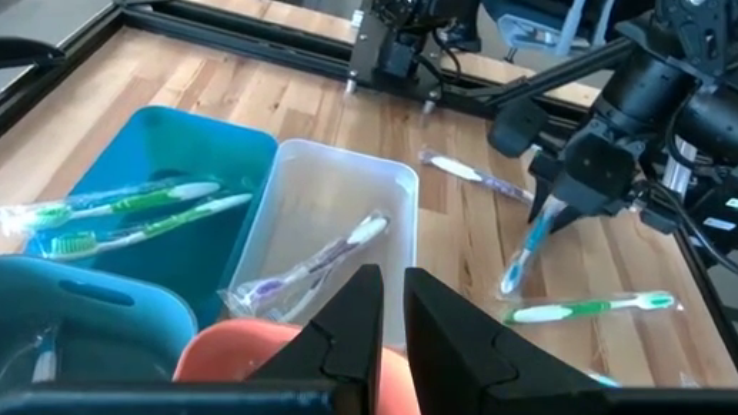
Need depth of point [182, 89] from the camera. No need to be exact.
53 centimeters.

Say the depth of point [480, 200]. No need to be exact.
52 centimeters.

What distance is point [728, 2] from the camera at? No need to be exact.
31 centimeters.

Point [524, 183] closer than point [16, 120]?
No.

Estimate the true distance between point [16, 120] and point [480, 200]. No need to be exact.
48 centimeters.

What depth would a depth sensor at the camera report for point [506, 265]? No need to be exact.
46 centimeters.

